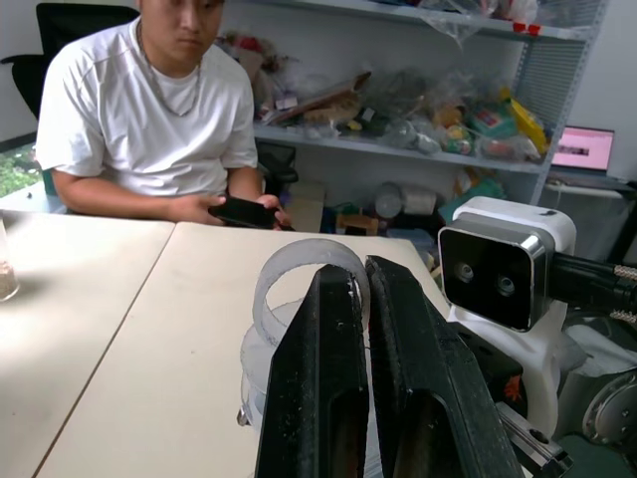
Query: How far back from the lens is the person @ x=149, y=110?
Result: The range from the camera to the person @ x=149, y=110 is 86.0 centimetres.
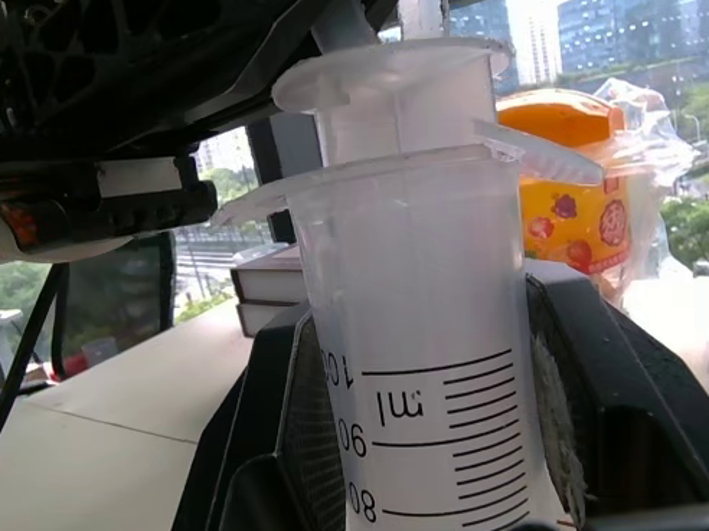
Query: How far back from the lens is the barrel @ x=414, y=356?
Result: The range from the camera to the barrel @ x=414, y=356 is 8.1 centimetres.
